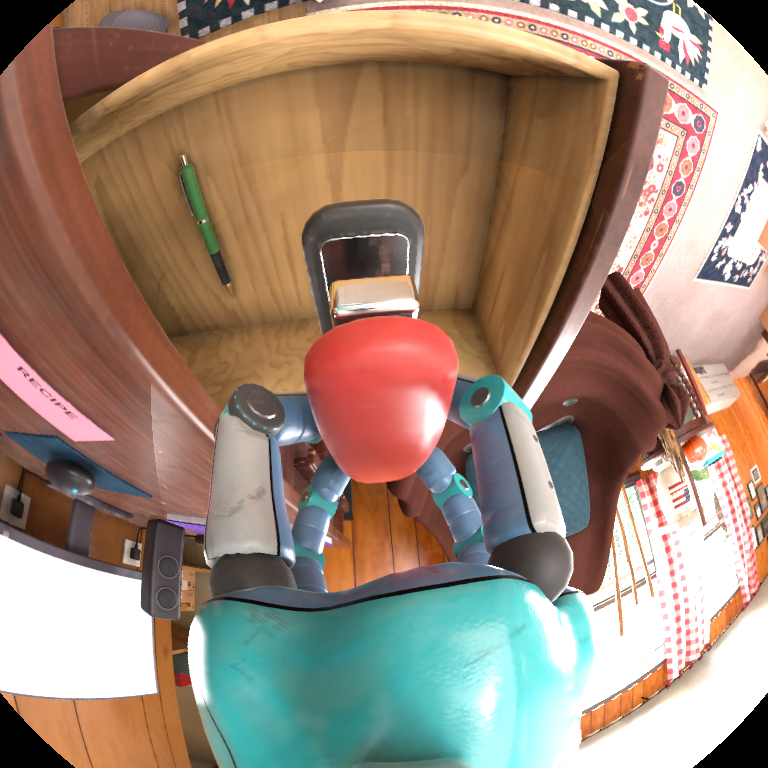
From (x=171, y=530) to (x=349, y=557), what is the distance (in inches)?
42.58

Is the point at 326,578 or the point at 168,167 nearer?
the point at 168,167

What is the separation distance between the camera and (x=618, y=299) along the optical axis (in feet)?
2.09

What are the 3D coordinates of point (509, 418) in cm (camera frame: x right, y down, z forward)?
(2.8, 0.8, 6.1)

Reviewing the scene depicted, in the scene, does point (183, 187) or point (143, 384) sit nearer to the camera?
point (143, 384)

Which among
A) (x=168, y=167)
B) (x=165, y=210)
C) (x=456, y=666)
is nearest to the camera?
(x=456, y=666)

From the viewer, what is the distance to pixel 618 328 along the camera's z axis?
56.5 centimetres

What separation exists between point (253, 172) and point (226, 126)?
44mm

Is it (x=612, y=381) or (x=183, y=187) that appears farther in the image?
(x=612, y=381)

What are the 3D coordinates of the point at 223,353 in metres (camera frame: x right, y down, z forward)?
(-0.157, -0.030, 0.261)

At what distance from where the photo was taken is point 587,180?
3.62 inches

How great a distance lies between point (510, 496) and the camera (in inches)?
1.88

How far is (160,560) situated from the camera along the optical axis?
402mm

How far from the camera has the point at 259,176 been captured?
0.17m

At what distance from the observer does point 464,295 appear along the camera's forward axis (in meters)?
0.28

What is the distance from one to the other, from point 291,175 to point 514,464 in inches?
8.83

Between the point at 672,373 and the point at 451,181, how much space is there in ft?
2.40

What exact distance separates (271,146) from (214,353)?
197mm

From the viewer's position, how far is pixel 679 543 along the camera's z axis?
1047 mm

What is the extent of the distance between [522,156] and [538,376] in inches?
5.97

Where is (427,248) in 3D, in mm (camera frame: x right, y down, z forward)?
(37, -115, 232)

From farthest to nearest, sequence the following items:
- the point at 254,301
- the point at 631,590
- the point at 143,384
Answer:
the point at 631,590, the point at 254,301, the point at 143,384

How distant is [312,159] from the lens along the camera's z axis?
0.536 feet
